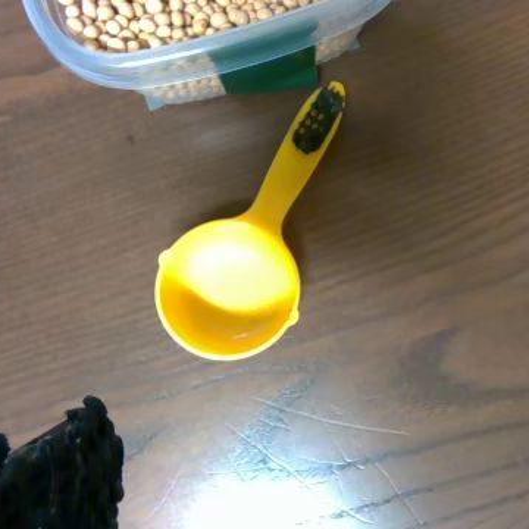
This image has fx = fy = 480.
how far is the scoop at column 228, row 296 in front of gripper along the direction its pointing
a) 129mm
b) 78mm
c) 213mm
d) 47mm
a
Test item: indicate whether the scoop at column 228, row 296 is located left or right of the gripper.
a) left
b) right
a
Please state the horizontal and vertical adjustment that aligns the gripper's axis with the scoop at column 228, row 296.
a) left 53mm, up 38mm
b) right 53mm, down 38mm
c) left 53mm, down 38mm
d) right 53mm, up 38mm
c
